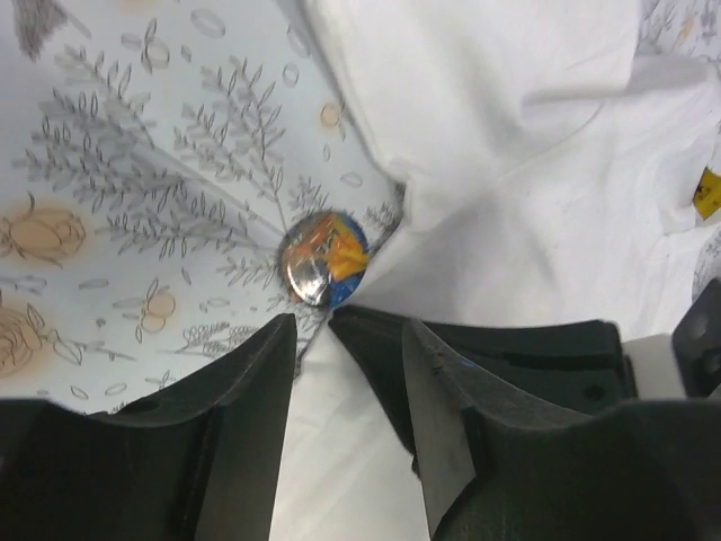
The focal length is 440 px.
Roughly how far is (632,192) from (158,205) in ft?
1.157

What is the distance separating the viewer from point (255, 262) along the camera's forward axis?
0.180 m

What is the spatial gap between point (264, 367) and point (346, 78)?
0.113 meters

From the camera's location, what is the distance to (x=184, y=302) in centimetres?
17.0

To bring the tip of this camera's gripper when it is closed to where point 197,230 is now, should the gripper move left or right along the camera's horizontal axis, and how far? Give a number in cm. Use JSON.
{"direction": "left", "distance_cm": 5.5}

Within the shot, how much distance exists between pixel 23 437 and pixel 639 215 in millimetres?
437

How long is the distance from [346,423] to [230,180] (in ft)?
0.518

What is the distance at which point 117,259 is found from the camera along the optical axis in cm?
14.9

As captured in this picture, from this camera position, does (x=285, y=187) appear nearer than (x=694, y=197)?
Yes

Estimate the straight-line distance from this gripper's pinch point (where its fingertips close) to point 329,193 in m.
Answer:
0.066

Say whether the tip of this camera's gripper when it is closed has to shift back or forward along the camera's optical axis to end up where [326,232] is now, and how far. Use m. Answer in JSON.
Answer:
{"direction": "forward", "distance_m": 0.040}

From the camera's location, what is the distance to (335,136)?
17.9cm

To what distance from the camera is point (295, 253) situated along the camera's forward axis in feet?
0.610

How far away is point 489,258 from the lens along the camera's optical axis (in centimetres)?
27.2

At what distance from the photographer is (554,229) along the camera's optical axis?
0.302m

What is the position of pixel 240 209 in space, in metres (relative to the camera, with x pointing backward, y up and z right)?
(-0.168, 0.025, -0.042)

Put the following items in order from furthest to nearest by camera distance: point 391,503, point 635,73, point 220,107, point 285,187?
point 391,503 > point 635,73 > point 285,187 > point 220,107

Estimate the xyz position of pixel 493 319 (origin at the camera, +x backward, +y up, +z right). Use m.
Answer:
(-0.302, -0.031, 0.097)

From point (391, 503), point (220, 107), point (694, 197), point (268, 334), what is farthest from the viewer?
point (694, 197)

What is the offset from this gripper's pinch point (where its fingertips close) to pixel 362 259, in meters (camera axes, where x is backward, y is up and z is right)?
(-0.055, 0.025, 0.006)

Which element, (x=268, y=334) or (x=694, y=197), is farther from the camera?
(x=694, y=197)

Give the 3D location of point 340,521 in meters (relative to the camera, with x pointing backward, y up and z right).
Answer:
(-0.291, -0.164, -0.007)

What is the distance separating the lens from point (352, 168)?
19.0cm

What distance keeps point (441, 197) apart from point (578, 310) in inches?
9.21

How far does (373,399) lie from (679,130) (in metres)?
0.326

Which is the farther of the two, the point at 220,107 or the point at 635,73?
the point at 635,73

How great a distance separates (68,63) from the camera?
0.122 meters
